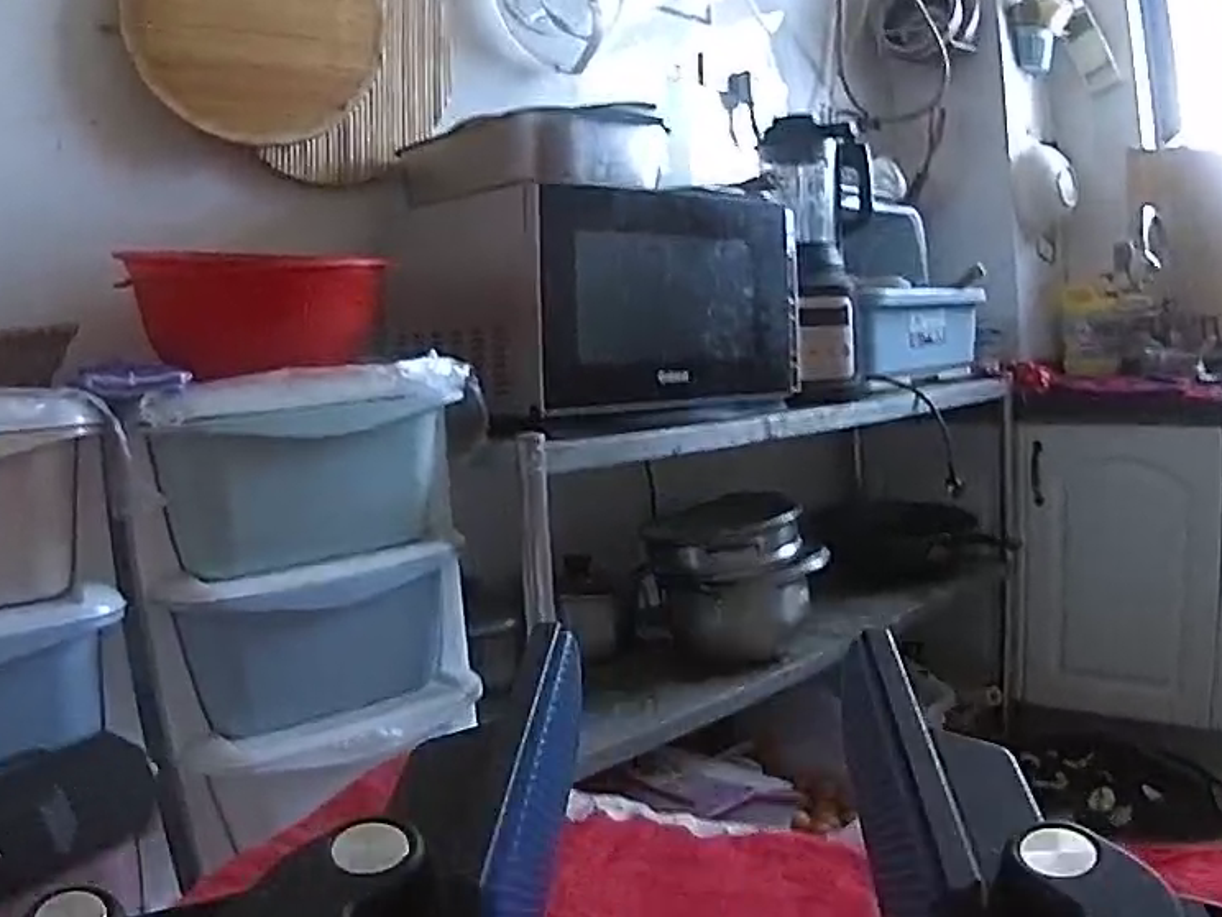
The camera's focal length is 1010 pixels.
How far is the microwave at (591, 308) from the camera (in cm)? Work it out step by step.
Physical size ≈ 26.1 cm
Endpoints: (591, 184), (591, 414)
Size in pixels = 414 - 184 = 230 px
Distance from the camera = focal length · physical size / size in pixels = 1010 · 26.1 / 230 = 114.6 cm
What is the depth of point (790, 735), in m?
1.506
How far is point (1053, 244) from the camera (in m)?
2.325
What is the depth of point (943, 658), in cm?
198.2
